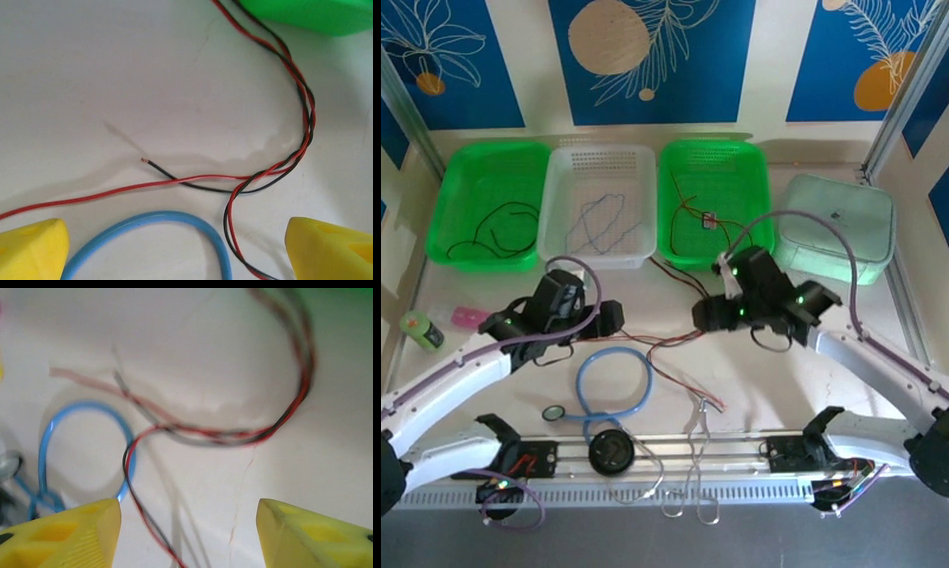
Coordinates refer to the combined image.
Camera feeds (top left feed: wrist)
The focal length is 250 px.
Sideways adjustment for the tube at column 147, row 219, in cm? 2.3 centimeters left
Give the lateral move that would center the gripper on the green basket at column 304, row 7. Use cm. 12.2 centimeters right
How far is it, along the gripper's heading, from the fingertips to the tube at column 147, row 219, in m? 0.085 meters
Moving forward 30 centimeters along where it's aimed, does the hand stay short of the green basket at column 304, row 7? no
